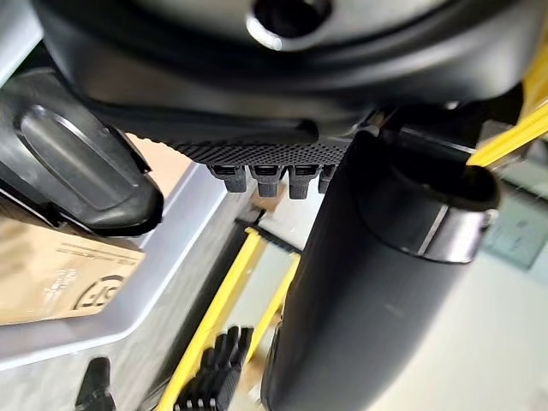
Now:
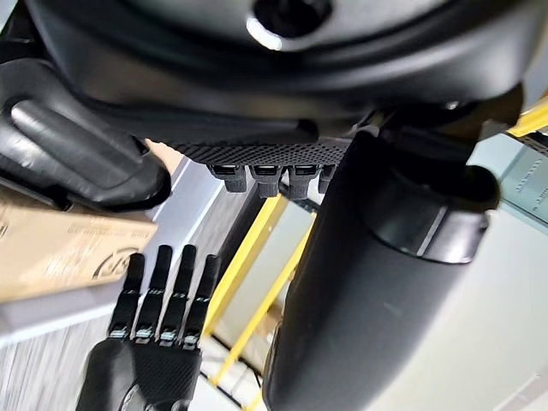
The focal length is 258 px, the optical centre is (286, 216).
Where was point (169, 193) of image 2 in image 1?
[160, 218]
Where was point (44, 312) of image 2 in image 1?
[19, 341]
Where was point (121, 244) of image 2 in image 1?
[106, 270]
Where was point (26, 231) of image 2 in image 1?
[15, 246]
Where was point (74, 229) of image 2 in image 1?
[61, 248]
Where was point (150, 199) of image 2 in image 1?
[140, 225]
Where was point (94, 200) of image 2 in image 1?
[86, 222]
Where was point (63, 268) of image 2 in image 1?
[44, 293]
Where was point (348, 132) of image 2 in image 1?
on the gripper
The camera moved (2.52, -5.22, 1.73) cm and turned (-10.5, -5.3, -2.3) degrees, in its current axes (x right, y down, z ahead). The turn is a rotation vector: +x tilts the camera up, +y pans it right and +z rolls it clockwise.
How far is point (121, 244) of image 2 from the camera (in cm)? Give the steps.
In image 1: (106, 270)
Lens distortion: small
Without the rotation = (106, 270) rotated by (10.5, 5.3, 2.3) degrees = (141, 214)
Parallax in y = 214 - 244 = -30 px
Pixels from centre = 214 - 216 = -2 px
Depth = (focal length * move down - pixels from centre * move ahead) / parallax = (258 * (-5.22) - (-2) * 1.73) / (-30) = (-1346.76 - (-3.46)) / (-30) = -1343.3 / (-30) = 44.8 cm
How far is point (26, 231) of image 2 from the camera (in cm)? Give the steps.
In image 1: (15, 246)
Lens distortion: small
Without the rotation = (15, 246) rotated by (10.5, 5.3, 2.3) degrees = (61, 188)
Parallax in y = 188 - 231 = -43 px
Pixels from centre = 188 - 216 = -28 px
Depth = (focal length * move down - pixels from centre * move ahead) / parallax = (258 * (-5.22) - (-28) * 1.73) / (-43) = (-1346.76 - (-48.44)) / (-43) = -1298.32 / (-43) = 30.2 cm
